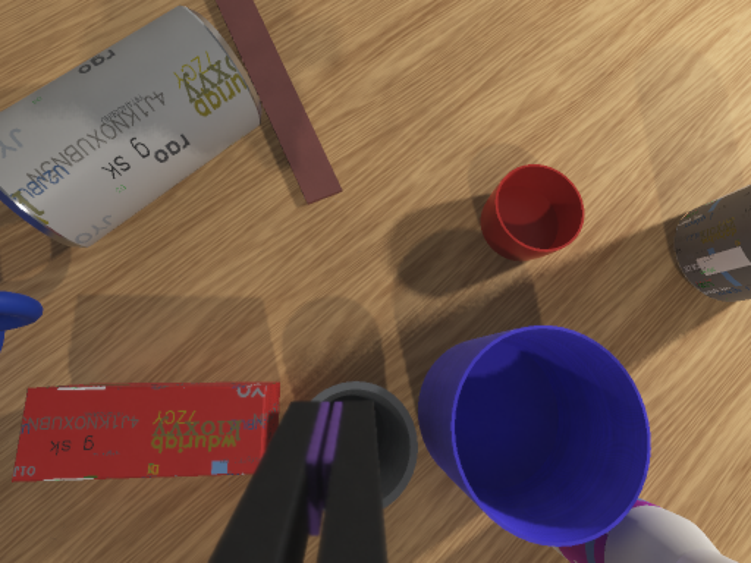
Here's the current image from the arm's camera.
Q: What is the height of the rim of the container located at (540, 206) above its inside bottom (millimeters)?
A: 23 mm.
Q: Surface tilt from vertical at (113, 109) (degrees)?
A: 69 deg.
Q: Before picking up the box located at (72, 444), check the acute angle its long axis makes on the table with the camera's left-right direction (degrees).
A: 0 deg.
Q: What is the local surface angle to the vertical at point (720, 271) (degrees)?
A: 0 deg.
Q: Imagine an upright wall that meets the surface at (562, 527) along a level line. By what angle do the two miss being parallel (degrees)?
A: 0 deg.
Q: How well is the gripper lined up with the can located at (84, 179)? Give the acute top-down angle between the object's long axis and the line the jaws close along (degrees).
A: 42 deg.
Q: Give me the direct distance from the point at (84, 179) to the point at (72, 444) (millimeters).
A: 113 mm.
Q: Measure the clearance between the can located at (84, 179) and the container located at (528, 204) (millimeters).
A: 139 mm.
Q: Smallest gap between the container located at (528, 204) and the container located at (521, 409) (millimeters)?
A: 48 mm.
